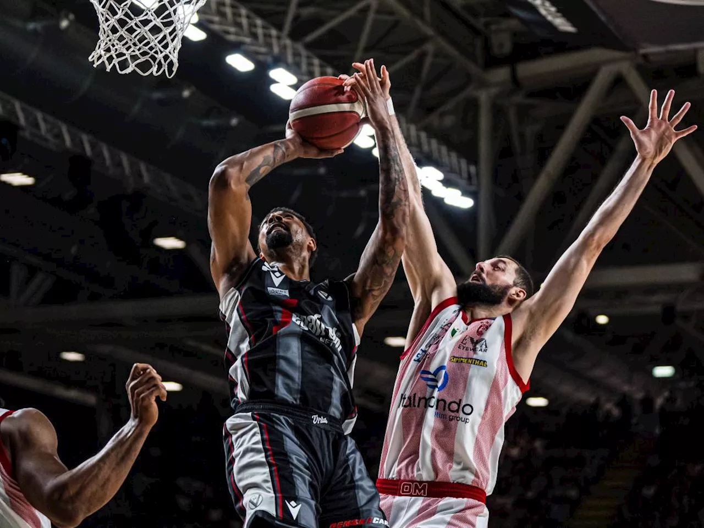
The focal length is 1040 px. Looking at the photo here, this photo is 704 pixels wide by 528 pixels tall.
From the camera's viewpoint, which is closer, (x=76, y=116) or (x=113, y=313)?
(x=76, y=116)

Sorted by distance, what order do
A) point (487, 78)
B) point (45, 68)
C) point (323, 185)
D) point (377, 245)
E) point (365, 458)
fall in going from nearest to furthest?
point (377, 245) → point (45, 68) → point (487, 78) → point (323, 185) → point (365, 458)

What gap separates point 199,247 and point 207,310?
1.08 m

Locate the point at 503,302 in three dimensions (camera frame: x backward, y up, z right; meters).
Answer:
(-4.81, -0.18, 0.70)

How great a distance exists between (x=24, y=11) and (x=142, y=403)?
7497 mm

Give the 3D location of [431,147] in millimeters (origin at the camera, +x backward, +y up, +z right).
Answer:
(-12344, 1387, 943)

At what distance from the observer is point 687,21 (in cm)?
652

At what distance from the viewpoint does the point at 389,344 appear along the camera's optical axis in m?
19.7

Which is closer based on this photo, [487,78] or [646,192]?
[487,78]

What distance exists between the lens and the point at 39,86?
9.85 meters

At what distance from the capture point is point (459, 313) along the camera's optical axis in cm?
472

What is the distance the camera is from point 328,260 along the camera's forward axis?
15250mm

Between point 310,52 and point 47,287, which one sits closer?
point 310,52

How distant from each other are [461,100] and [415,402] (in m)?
8.24

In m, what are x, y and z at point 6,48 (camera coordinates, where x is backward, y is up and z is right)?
(-9.30, 1.93, -3.08)

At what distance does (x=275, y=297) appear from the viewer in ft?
13.8

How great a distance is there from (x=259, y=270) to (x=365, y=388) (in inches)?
691

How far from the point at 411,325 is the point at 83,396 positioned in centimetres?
1799

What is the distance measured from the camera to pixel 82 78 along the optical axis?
10.0 meters

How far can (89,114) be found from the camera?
10.6 meters

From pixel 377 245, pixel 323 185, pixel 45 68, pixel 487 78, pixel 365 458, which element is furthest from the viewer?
pixel 365 458

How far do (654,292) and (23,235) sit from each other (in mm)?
8527

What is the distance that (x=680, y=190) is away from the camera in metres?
14.5
